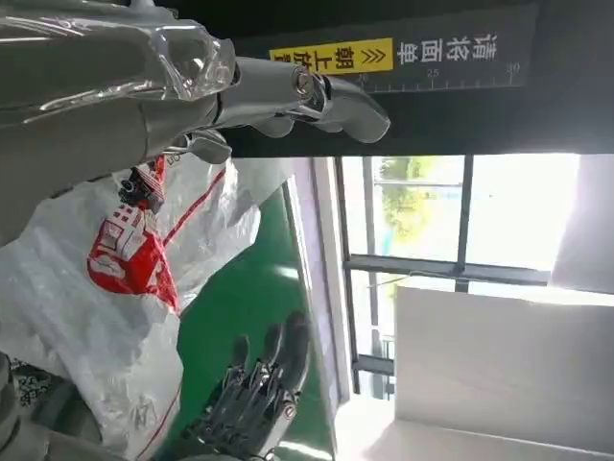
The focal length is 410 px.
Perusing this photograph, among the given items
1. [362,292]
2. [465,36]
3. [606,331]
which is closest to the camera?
[465,36]

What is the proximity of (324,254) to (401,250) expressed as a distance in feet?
1.555

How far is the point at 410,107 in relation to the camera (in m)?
0.317

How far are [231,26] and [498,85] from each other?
0.672 ft

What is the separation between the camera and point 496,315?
2.050 m

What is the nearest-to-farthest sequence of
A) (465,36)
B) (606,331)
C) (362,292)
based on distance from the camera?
(465,36) < (606,331) < (362,292)

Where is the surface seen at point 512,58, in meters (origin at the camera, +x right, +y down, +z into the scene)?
(0.138, -0.116, 0.281)

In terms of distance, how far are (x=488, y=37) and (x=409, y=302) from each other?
6.656ft

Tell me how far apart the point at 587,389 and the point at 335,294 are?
138.6 cm

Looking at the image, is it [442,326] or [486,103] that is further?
[442,326]

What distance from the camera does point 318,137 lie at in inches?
13.93

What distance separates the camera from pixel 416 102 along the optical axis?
31.4 centimetres

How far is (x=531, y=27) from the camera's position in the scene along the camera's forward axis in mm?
269

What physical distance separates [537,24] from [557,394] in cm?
232.7

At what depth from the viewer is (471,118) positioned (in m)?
0.308

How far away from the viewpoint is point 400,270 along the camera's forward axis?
2.508 m

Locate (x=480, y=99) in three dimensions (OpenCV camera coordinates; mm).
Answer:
(124, -94, 300)

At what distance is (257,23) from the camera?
0.316 metres

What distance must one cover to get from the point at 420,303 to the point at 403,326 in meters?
0.187

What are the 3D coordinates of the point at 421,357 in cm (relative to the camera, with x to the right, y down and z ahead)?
(63.4, 70.7, 230.4)

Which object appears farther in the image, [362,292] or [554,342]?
[362,292]

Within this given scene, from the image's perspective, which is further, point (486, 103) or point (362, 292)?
point (362, 292)

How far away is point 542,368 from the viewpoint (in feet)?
6.766
